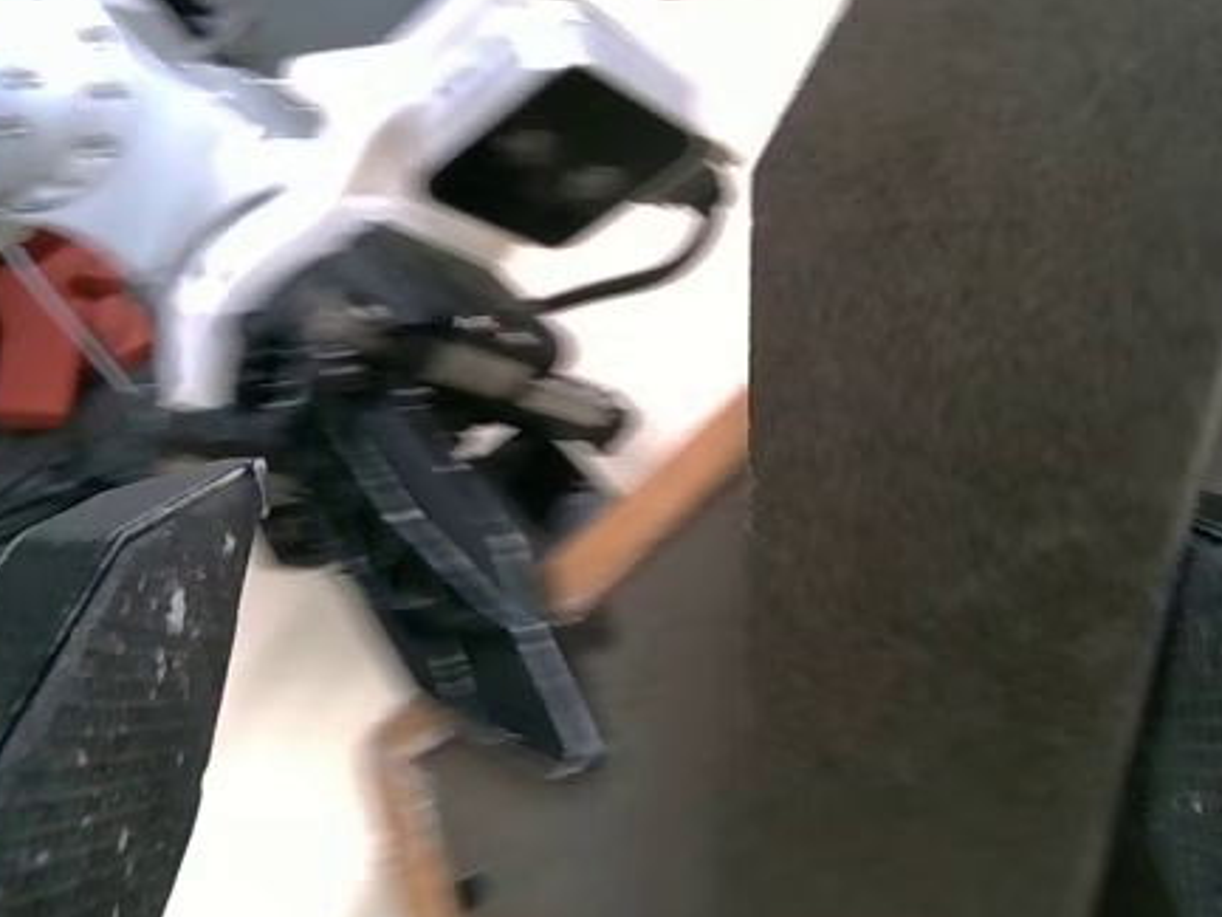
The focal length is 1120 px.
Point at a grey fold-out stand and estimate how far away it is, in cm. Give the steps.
Position in the image: (1020, 179)
Edge pixels: (754, 364), (1200, 478)
Span in the image = √((1200 − 754)² + (478 − 364)²) = 460 px
Physical span ≈ 3.4 cm
Depth = focal length × physical span / span in the image = 1120 × 3.4 / 460 = 8.3 cm
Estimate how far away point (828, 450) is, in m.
0.092
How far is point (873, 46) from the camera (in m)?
0.089
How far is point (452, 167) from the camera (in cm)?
20.3
